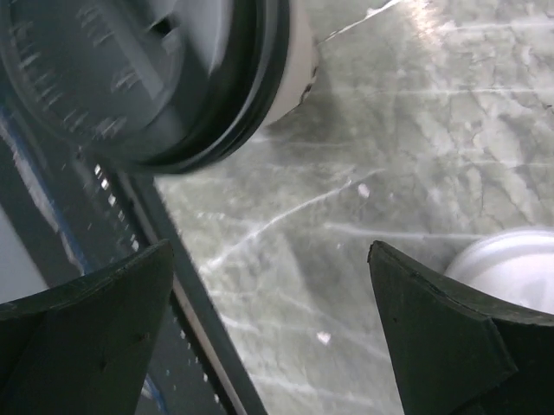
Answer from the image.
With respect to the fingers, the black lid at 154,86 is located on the left.
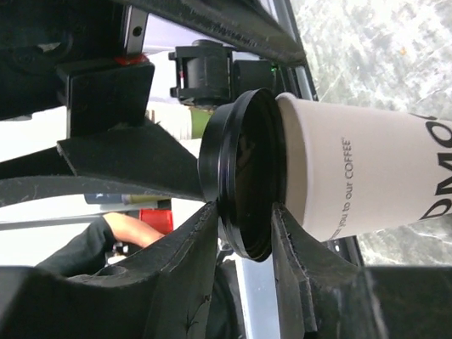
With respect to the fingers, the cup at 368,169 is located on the right.
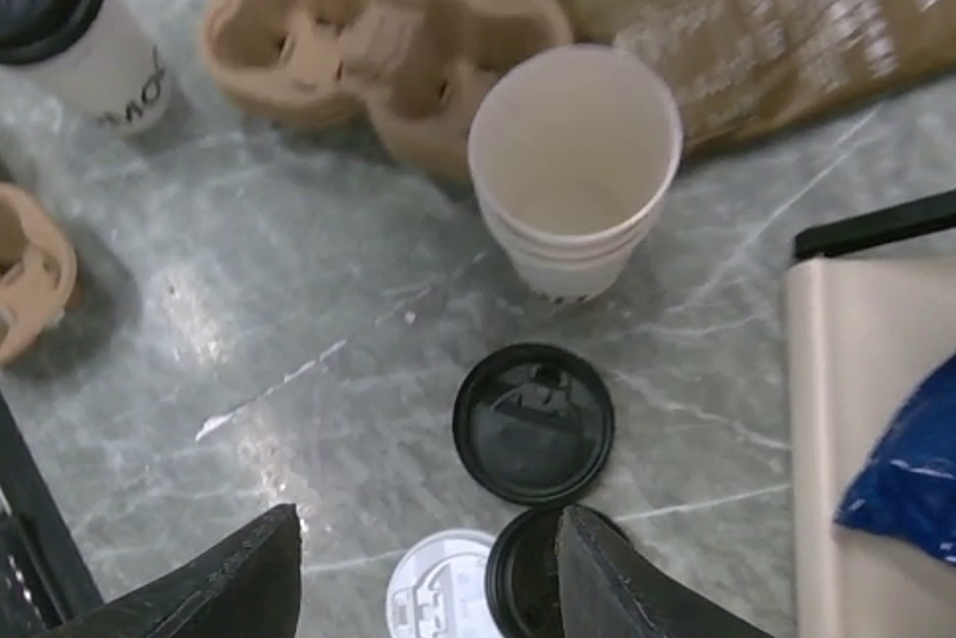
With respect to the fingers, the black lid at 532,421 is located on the right.
